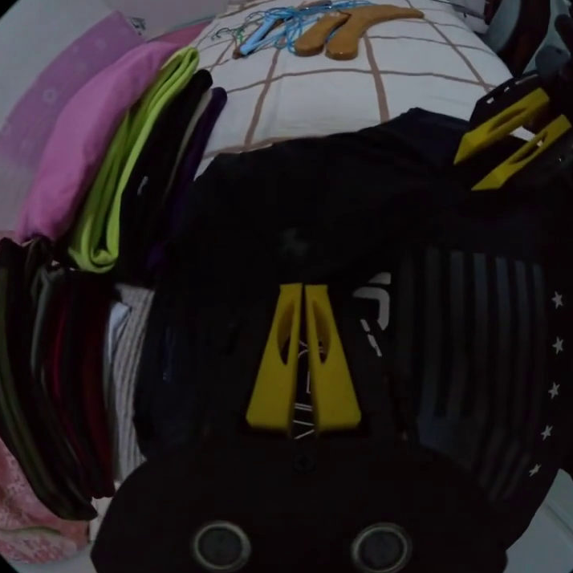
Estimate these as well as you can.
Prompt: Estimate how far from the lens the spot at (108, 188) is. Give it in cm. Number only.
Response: 20.5

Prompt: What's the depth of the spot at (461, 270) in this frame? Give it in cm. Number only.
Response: 18.1

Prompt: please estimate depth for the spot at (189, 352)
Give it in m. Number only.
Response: 0.252

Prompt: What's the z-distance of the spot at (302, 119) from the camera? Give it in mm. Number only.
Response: 285

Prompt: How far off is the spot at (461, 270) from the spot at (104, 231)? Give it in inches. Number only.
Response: 15.7

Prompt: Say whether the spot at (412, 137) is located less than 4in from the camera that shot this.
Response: no

